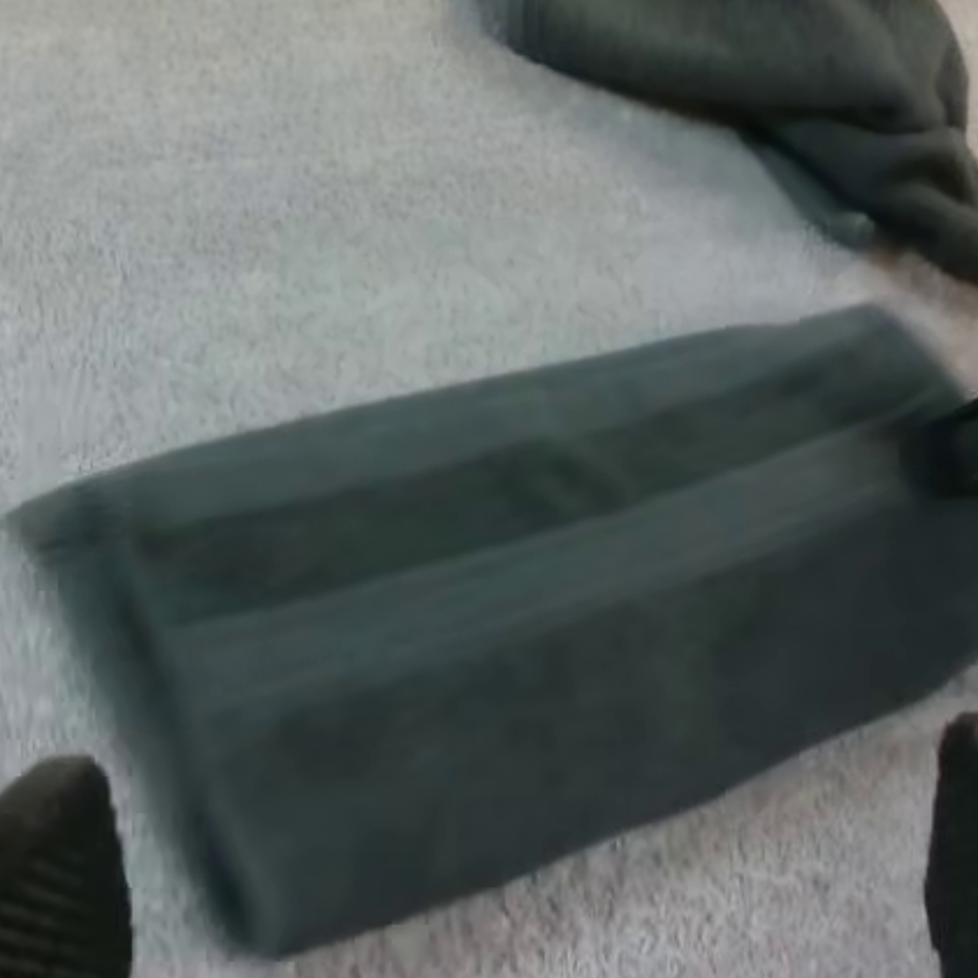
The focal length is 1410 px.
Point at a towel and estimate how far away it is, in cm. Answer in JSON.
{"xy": [453, 636], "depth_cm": 37.9}
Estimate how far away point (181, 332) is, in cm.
39.4
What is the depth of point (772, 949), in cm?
36.9
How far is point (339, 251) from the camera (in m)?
0.432
